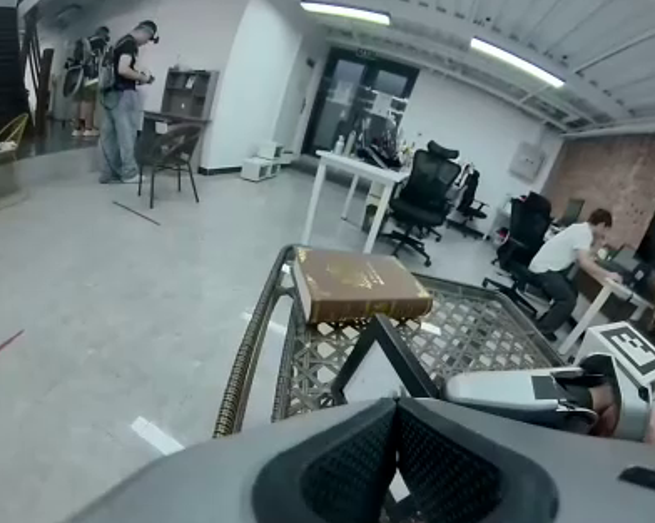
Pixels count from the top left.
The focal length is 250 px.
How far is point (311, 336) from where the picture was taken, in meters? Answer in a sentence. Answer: The camera's distance to point (311, 336) comes out to 0.34 m.
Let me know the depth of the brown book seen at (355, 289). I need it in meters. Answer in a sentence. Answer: From the viewpoint of this photo, the brown book seen at (355, 289) is 0.37 m away.
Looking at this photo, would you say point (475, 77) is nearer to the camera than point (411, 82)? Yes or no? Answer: Yes.
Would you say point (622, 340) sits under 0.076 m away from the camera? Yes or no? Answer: No.
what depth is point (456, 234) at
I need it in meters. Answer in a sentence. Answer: The range from the camera to point (456, 234) is 3.94 m.
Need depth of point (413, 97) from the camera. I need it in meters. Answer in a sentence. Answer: By my estimate, point (413, 97) is 3.97 m from the camera.
